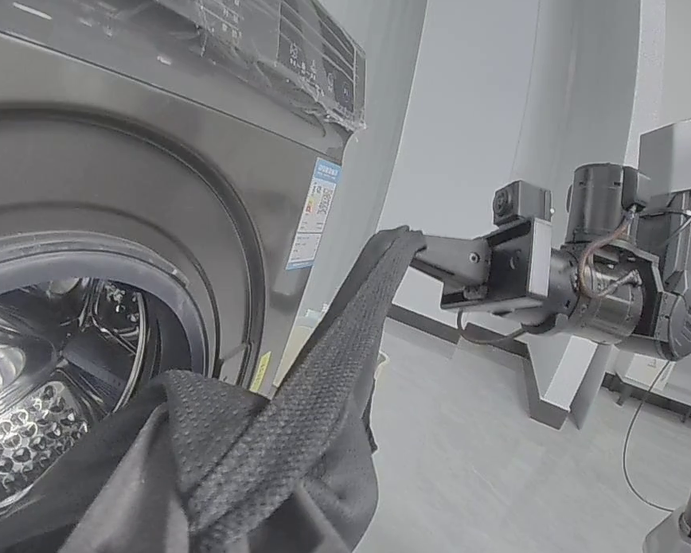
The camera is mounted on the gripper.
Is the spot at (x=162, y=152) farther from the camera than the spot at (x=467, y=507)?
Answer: No.
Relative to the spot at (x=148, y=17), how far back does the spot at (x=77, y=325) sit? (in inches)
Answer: Around 15.0 in.
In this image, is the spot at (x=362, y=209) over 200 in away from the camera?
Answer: No.
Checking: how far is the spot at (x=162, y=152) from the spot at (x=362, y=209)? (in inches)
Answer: Around 83.9 in.
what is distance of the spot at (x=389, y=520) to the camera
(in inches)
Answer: Around 38.5 in.
